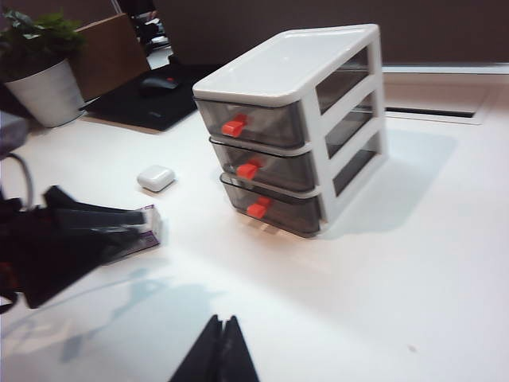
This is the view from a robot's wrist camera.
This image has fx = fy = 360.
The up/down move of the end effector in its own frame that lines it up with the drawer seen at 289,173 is 8.3 centimetres down.
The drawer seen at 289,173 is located 25.4 centimetres from the end effector's fingertips.
